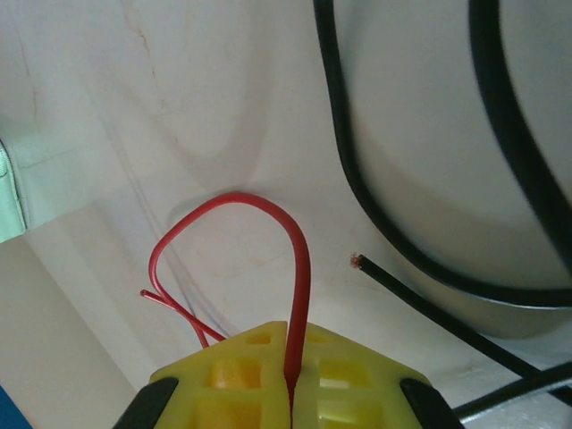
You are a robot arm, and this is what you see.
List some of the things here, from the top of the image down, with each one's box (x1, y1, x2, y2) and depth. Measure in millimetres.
- black cable: [314, 0, 572, 308], 65 mm
- black cable: [468, 0, 572, 274], 55 mm
- black cable: [352, 255, 572, 407], 77 mm
- black cable: [453, 362, 572, 424], 66 mm

